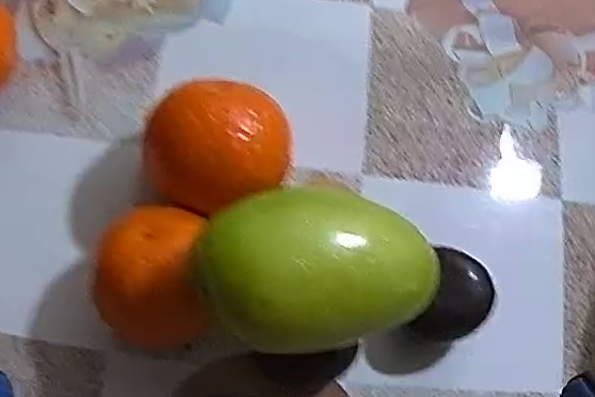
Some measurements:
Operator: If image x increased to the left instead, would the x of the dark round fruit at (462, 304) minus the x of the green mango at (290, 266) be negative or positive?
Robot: Negative.
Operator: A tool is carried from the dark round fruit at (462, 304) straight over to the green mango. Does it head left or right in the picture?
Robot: Left.
